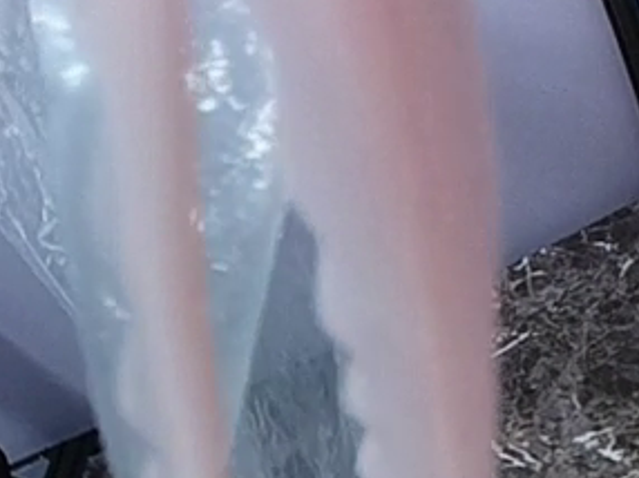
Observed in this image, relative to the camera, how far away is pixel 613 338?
58.1 centimetres

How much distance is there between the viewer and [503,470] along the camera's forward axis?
51.5 cm

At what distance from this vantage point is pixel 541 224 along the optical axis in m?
0.81

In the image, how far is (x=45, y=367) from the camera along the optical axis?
0.81m
